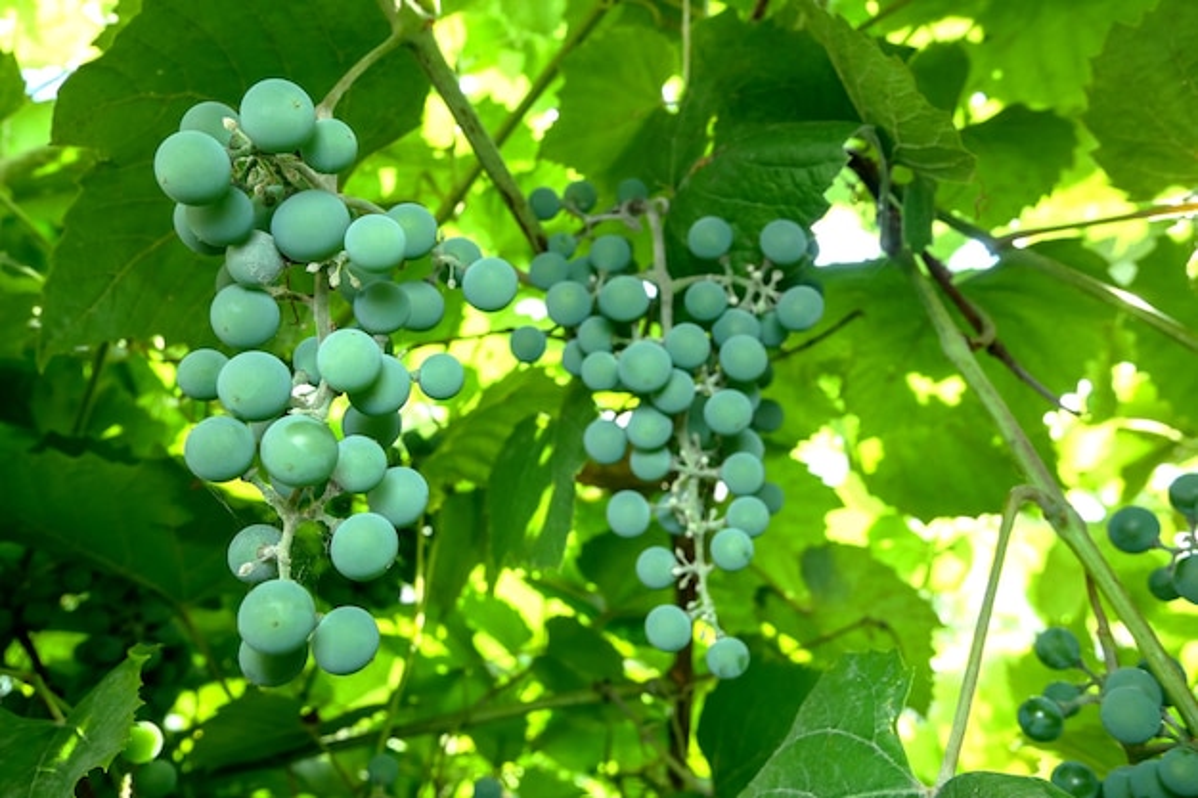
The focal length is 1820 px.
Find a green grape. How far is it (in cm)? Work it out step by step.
Location: (278, 115)
Edges: (247, 90), (307, 140)
Size in the image = sqrt((307 - 247)^2 + (140 - 90)^2) = 78 px
Real size ≈ 1.6 cm
Distance = focal length * real size / size in the image = 1820 * 1.6 / 78 = 37.3 cm
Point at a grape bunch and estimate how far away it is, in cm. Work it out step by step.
Location: (326, 372)
Edges: (280, 79), (332, 670)
Size in the image = sqrt((332 - 280)^2 + (670 - 79)^2) = 593 px
Real size ≈ 12.2 cm
Distance = focal length * real size / size in the image = 1820 * 12.2 / 593 = 37.4 cm
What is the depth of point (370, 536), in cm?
35.9
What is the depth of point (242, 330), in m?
0.384
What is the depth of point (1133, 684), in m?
0.476
